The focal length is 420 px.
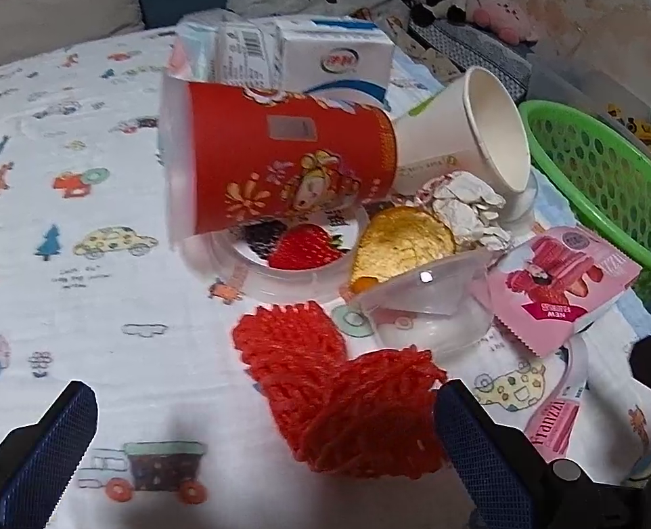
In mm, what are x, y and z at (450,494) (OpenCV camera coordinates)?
(57, 97, 155)

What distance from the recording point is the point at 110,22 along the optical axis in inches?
36.21

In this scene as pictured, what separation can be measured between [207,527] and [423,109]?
0.235 metres

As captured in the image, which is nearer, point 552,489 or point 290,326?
point 552,489

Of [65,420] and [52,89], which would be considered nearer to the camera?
[65,420]

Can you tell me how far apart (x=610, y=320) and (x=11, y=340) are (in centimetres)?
36.3

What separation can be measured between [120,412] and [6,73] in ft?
1.851

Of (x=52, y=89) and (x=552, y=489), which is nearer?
(x=552, y=489)

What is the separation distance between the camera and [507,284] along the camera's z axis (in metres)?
0.214

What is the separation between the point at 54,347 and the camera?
17.6cm

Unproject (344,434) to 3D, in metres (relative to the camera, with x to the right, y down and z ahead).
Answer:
(0.007, 0.054, 0.126)

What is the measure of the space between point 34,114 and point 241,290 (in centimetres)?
32.9

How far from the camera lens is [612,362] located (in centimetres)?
20.9

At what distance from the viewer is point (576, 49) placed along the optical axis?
0.939 metres

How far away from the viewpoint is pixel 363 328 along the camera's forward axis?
208mm

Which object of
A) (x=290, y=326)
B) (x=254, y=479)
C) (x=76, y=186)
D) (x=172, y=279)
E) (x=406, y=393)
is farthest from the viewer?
(x=76, y=186)

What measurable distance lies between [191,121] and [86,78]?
1.178ft

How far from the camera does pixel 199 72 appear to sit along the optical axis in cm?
25.6

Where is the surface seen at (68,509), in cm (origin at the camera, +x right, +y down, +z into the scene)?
(-10.2, 10.3, 12.6)

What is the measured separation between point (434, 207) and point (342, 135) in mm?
57

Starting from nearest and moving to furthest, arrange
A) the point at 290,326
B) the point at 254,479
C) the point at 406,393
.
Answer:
the point at 406,393
the point at 254,479
the point at 290,326

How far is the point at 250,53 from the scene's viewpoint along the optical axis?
28.5cm

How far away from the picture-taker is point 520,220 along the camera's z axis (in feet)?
0.924
